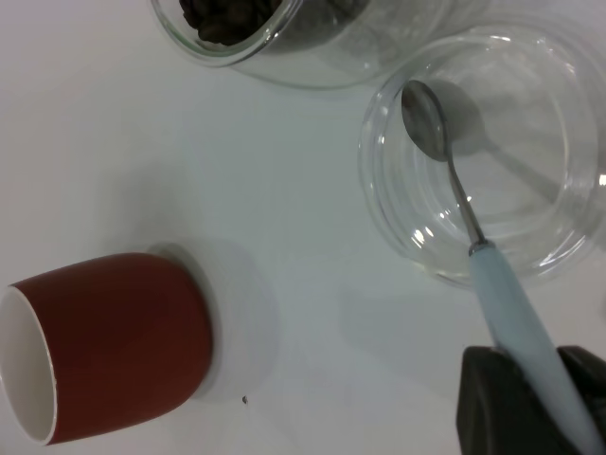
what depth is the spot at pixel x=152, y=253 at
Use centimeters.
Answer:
36.3
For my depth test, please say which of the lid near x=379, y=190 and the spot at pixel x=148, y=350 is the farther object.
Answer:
spot at pixel x=148, y=350
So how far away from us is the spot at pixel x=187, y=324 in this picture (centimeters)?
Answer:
30.9
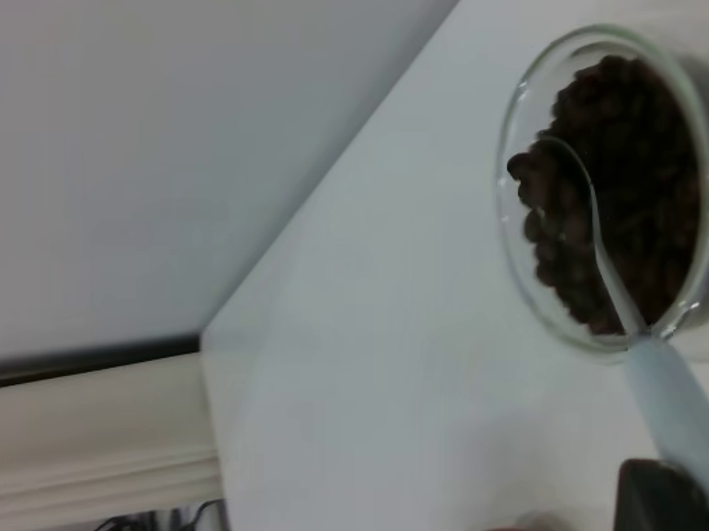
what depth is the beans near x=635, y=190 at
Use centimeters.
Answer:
23.0
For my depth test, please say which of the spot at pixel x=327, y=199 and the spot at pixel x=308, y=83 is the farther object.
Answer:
spot at pixel x=327, y=199
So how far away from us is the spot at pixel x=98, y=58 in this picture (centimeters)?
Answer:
44.1
